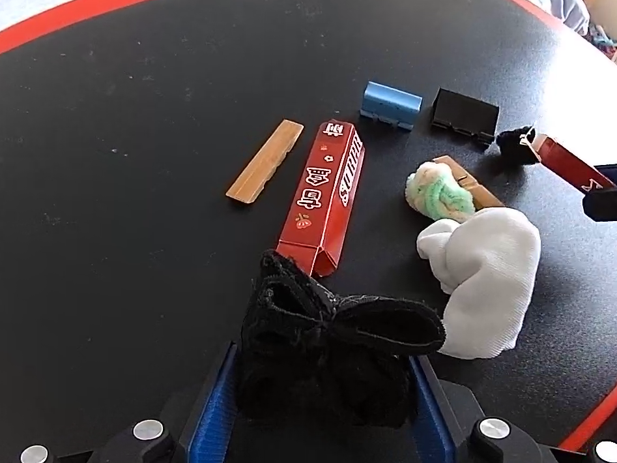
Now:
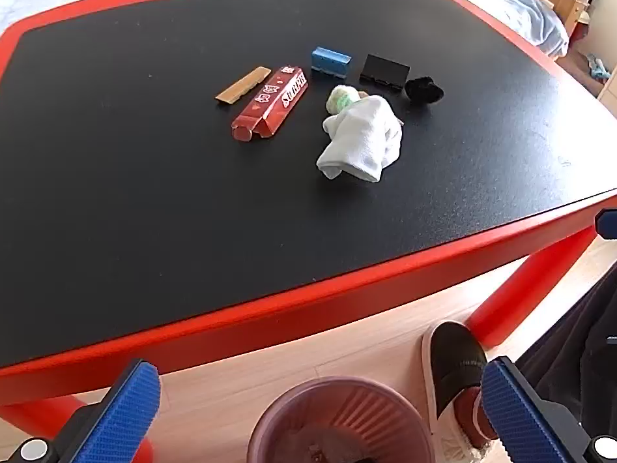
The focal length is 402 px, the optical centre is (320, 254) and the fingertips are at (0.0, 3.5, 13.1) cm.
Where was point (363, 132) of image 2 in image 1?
[515, 301]
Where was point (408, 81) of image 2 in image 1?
[501, 131]
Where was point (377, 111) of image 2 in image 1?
[530, 257]
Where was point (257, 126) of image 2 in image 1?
[315, 264]
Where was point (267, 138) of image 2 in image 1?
[329, 275]
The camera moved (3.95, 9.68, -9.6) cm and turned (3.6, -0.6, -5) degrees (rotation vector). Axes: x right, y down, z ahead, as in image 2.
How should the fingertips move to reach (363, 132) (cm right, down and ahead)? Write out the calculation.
In image 1: (515, 301)
Lens distortion: large, but it mostly cancels out here
Without the rotation = (515, 301) rotated by (-3.6, 0.6, 5) degrees = (516, 344)
Parallax in y = 344 - 132 = 212 px
Pixels from centre = 344 - 254 = 90 px
Depth = (focal length × move down - pixels from centre × move ahead) / parallax = (402 × 9.68 - 90 × (-9.6)) / 212 = (3891.36 - (-864)) / 212 = 4755.36 / 212 = 22.4 cm
Right of the camera ≈ 2.5 cm
Down from the camera ≈ -7.1 cm
From the fingertips = (right, down, depth) - fingertips = (2.5, -7.1, 22.4) - (0.0, 3.5, 13.1) = (2.5, -10.6, 9.3) cm
Between the fingers? no
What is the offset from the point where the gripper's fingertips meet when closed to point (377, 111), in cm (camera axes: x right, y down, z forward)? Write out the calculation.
In image 1: (530, 257)
Lens distortion: large, but it mostly cancels out here
Without the rotation = (530, 257) rotated by (-3.6, 0.6, 5) degrees = (534, 301)
Parallax in y = 301 - 111 = 190 px
Pixels from centre = 301 - 254 = 47 px
Depth = (focal length × move down - pixels from centre × move ahead) / parallax = (402 × 9.68 - 47 × (-9.6)) / 190 = (3891.36 - (-451.2)) / 190 = 4342.56 / 190 = 22.9 cm
Right of the camera ≈ 3.4 cm
Down from the camera ≈ -8.6 cm
From the fingertips = (right, down, depth) - fingertips = (3.4, -8.6, 22.9) - (0.0, 3.5, 13.1) = (3.4, -12.1, 9.8) cm
Between the fingers? no
